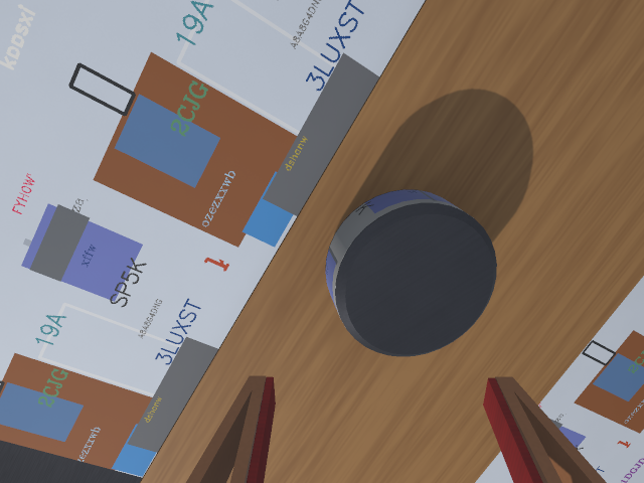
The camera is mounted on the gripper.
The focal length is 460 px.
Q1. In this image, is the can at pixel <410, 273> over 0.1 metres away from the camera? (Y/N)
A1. Y

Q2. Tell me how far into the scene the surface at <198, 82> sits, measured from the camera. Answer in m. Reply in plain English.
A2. Looks like 0.209 metres.

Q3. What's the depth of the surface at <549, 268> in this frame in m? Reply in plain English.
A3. The depth is 0.278 metres.

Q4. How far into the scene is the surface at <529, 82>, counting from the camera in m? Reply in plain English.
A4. It's about 0.235 metres away.

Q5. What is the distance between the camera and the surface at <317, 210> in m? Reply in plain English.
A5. Somewhere near 0.239 metres.

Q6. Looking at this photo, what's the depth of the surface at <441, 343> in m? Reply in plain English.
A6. It's about 0.240 metres away.

